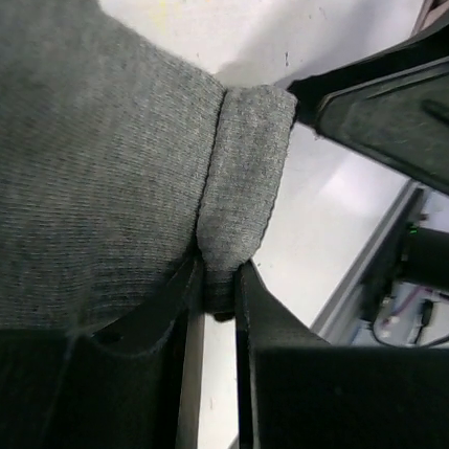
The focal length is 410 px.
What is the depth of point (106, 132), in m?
0.109
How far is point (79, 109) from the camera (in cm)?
10.1
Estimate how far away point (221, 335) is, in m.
0.188
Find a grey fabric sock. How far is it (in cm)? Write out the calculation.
Location: (74, 154)
Edge pixels: (100, 12), (100, 321)
Apparent size = 321 - 12 = 309 px
Real size ≈ 8.5 cm
Distance from the camera = focal length * real size / apparent size = 410 * 8.5 / 309 = 11.3 cm
